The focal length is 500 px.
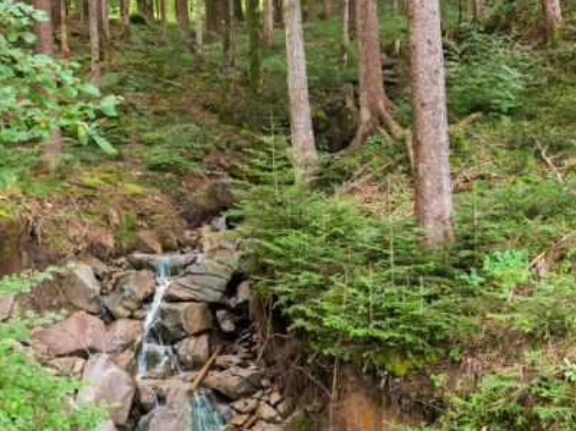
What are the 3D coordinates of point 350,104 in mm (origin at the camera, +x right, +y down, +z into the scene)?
(1597, -2856, 12630)

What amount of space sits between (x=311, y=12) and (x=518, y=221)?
21209 millimetres

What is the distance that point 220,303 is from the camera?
8.82m

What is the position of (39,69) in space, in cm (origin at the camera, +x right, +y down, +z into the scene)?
(-133, -78, 268)

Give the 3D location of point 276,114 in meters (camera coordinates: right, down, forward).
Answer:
(-0.33, -2.94, 14.36)

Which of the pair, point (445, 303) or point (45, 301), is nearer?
point (445, 303)

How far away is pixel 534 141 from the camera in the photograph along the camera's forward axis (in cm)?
857

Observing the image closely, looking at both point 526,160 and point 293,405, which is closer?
point 293,405

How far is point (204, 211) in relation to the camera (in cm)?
1216

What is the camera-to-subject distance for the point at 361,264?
576cm

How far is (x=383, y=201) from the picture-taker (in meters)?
8.20

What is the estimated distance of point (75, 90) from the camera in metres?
2.60

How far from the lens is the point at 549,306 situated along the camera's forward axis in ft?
13.6

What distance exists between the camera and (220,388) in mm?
7226

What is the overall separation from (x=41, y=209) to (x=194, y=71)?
10.7 m

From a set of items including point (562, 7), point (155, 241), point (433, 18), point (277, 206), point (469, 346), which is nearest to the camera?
point (469, 346)

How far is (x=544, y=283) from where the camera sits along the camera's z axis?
439 cm

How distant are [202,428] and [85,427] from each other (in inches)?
115

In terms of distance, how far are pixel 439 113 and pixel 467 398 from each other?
325 centimetres

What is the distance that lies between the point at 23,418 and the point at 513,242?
4.78m

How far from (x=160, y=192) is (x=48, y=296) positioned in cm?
417

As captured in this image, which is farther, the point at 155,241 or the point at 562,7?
the point at 562,7

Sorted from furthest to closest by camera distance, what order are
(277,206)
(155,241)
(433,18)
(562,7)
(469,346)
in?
(562,7) → (155,241) → (277,206) → (433,18) → (469,346)
